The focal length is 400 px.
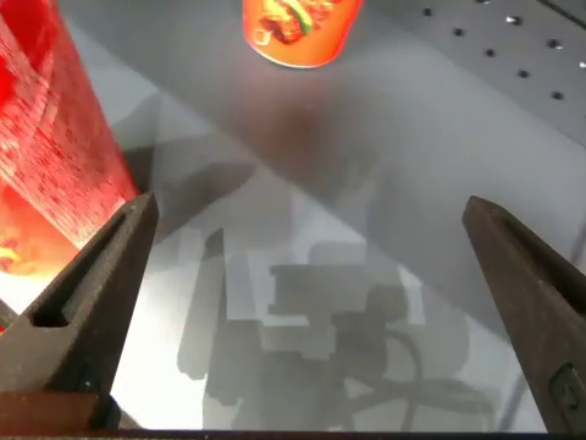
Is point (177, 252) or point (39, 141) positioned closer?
point (39, 141)

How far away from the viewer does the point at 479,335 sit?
202 millimetres

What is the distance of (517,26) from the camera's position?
0.239m

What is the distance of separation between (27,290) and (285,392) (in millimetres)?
126

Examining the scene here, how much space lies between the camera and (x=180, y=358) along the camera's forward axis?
0.174 m

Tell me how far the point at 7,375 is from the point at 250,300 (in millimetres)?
130

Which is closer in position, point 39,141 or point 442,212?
point 39,141

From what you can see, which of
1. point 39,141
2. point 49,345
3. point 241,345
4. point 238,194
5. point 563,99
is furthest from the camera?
point 563,99

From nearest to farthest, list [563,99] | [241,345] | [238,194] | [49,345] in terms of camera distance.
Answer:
[49,345] → [241,345] → [238,194] → [563,99]

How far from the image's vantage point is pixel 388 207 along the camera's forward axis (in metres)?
0.223

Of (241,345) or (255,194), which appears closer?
(241,345)

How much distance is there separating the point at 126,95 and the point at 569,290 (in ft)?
0.736

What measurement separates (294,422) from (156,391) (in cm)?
6.1

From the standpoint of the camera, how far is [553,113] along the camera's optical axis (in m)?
0.260

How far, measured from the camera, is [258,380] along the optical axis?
176 mm

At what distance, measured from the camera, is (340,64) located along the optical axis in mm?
255

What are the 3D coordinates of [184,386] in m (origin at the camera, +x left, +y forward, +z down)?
(0.047, 0.170, 0.073)

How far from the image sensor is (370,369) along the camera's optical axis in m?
0.187

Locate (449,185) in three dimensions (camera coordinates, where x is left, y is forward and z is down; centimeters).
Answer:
(-9.3, 23.6, -2.1)

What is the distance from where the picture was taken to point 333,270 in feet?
0.663

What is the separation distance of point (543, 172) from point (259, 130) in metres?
0.183

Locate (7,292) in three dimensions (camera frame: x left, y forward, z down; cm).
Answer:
(13.0, 17.5, 3.3)

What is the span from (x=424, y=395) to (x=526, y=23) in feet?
0.722
